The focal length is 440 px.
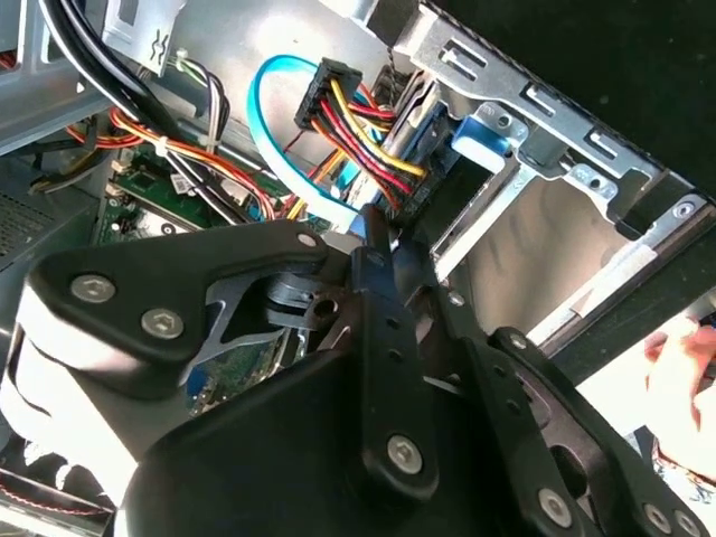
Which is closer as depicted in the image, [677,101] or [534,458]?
[534,458]

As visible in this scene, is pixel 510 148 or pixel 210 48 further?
pixel 210 48

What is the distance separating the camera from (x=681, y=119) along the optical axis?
0.114 m

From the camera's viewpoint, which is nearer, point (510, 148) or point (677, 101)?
point (677, 101)

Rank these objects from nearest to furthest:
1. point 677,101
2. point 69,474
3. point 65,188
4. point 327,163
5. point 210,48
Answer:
point 677,101, point 327,163, point 210,48, point 69,474, point 65,188

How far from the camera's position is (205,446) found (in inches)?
2.39

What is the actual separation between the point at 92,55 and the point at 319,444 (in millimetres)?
191

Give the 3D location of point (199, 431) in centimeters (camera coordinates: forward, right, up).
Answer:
(6.3, -2.2, -2.4)

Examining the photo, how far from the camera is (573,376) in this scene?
6.59 inches

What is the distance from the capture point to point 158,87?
11.59 inches

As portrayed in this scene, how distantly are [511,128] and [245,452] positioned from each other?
11.9cm

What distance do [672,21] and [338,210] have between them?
0.339 feet

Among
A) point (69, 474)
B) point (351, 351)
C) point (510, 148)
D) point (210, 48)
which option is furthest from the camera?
point (69, 474)

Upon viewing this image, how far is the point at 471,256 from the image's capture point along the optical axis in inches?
12.50

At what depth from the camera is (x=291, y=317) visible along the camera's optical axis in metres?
0.118

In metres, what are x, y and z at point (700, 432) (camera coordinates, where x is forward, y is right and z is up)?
(0.332, 0.261, -0.127)

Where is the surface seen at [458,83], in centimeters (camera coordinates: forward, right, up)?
(12.0, 2.8, 5.0)

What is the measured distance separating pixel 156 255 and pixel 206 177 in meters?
0.179

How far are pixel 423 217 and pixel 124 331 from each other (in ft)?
0.377

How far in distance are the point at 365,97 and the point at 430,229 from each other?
0.069 meters

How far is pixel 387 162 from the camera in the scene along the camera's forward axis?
0.481 ft

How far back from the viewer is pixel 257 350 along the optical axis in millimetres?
412

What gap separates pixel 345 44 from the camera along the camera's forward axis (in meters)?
0.276
